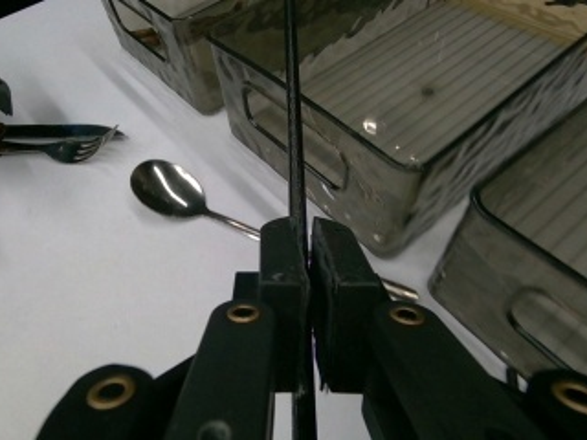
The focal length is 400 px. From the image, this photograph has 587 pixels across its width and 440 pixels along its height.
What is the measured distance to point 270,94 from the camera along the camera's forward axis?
20.8 cm

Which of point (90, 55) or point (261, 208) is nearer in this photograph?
point (261, 208)

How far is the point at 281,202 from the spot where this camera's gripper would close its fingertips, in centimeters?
14.0

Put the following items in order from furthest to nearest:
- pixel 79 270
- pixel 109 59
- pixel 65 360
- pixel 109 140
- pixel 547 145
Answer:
pixel 109 59 > pixel 109 140 > pixel 79 270 > pixel 65 360 > pixel 547 145

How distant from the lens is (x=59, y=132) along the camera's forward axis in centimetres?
29.5

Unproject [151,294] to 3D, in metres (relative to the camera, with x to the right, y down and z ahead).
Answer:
(-0.081, 0.042, 0.221)

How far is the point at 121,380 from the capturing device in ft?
0.178

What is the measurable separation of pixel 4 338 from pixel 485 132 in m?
0.270

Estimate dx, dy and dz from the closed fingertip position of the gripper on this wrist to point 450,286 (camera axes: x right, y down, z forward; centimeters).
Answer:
(7.2, 2.4, 7.8)

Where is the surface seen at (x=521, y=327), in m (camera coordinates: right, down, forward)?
(0.091, 0.043, 0.167)

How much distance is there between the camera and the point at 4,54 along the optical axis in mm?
377

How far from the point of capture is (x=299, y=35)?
292 mm

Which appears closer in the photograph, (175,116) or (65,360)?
(65,360)

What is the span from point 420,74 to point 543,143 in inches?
6.25

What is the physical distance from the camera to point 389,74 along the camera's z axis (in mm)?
313

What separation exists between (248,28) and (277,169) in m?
0.095

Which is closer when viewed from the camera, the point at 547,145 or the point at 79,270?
the point at 547,145

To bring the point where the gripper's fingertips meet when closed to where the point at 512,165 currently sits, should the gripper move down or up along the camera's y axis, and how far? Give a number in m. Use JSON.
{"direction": "up", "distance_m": 0.027}

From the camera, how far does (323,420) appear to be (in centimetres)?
18.1

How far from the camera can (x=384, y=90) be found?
11.89 inches

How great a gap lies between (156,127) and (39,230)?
0.366 feet

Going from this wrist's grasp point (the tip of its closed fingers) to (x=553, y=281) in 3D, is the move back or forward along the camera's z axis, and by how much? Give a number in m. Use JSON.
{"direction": "forward", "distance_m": 0.027}

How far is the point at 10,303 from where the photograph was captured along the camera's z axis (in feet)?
0.731

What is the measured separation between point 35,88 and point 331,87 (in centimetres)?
26.3

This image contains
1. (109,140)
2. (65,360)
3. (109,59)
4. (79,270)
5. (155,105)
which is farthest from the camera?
(109,59)

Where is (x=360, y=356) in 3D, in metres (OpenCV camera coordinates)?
(0.012, 0.025, 0.074)

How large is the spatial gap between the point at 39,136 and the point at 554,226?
355 millimetres
